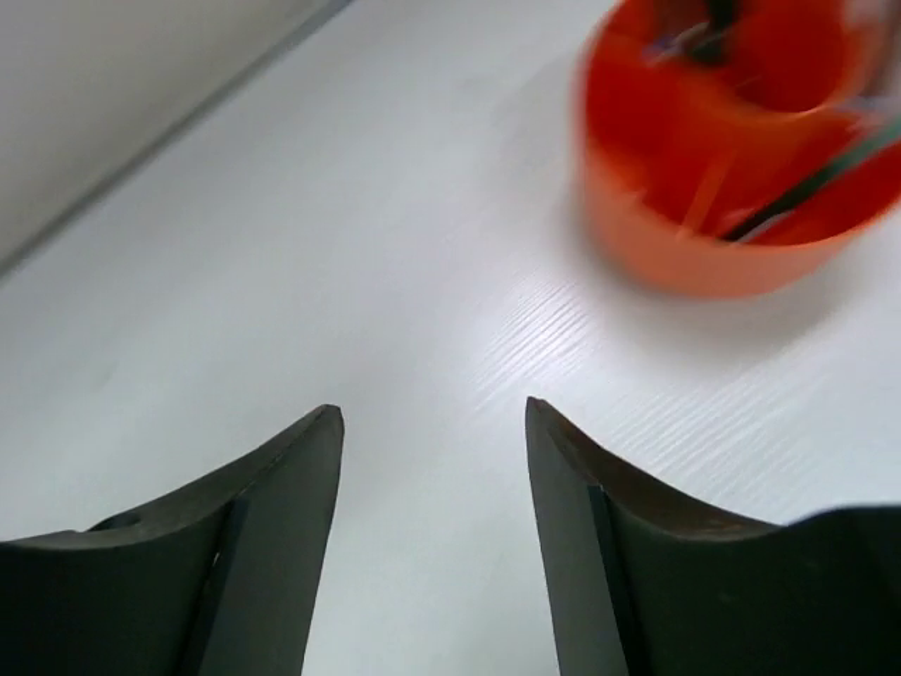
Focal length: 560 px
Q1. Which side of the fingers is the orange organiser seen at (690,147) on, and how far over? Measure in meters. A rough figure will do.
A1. Something like 0.11 m to the right.

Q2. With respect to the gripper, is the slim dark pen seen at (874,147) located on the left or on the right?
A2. Right for the slim dark pen seen at (874,147).

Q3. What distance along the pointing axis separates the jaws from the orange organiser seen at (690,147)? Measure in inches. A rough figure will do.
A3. Approximately 6 in.

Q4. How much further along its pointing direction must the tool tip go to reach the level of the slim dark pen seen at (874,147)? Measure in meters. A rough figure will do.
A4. 0.12 m or so.

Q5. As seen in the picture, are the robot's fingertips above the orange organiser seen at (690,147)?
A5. No.

